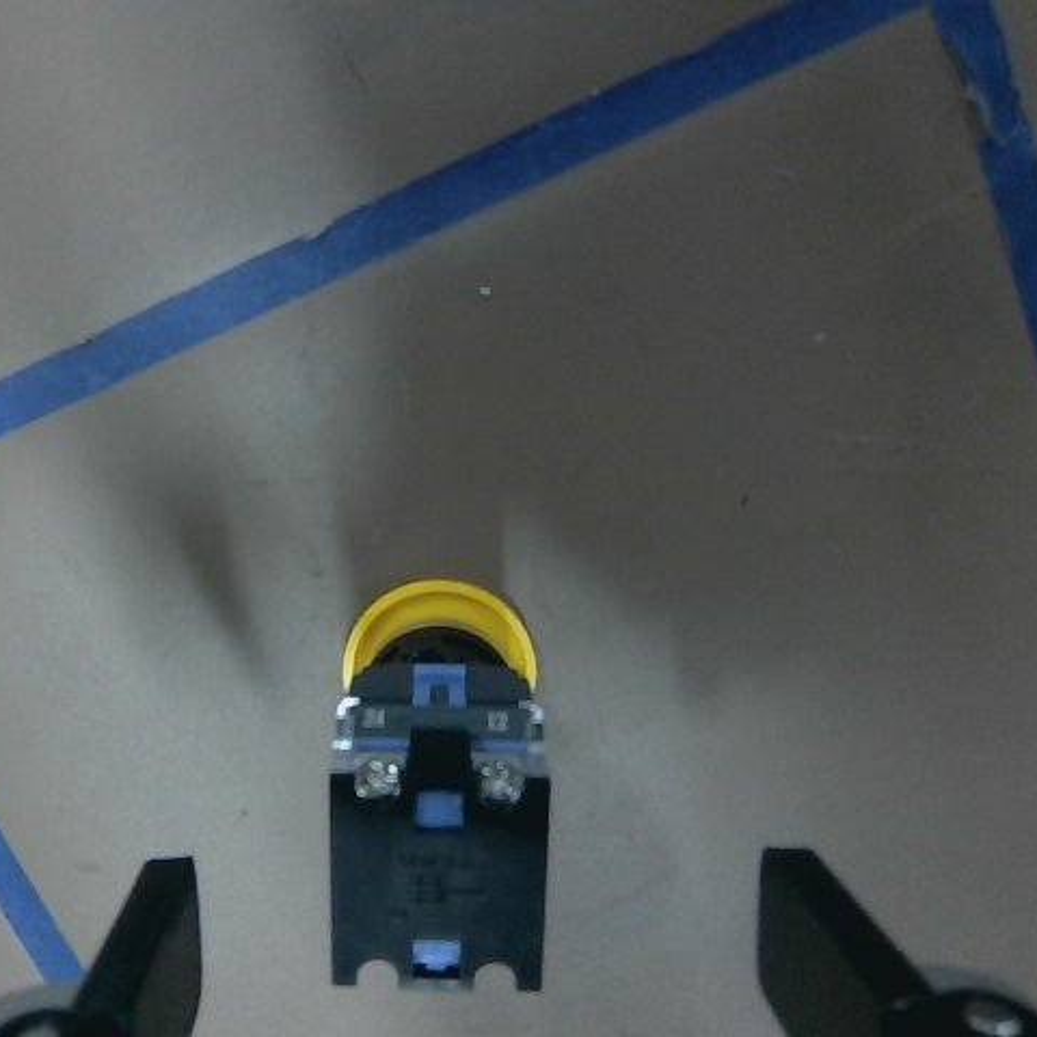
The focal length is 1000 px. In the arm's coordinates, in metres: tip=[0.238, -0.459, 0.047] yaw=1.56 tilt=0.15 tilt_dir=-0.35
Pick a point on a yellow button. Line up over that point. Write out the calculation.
Yellow button: pixel (431, 832)
Spot straight below the gripper: (472, 880)
Offset right in the image ≈ -0.007 m
Offset up in the image ≈ 0.015 m
Image right, in the arm's axes = (cos(yaw), sin(yaw)) = (cos(1.56), sin(1.56)) = (0.011, 1.000)
Image up, in the arm's axes = (-sin(yaw), cos(yaw)) = (-1.000, 0.011)
Move = offset right × image right + offset up × image up = -0.007 × (0.011, 1.000) + 0.015 × (-1.000, 0.011) = (-0.015, -0.007) m
New position = tip + move = (0.238, -0.459) + (-0.015, -0.007) = (0.223, -0.466) m
Distance to move = √((-0.015)² + (-0.007)²) = 0.017 m
Lined up before the move (within 0.02 m)? 0.017 < 0.02, so yes
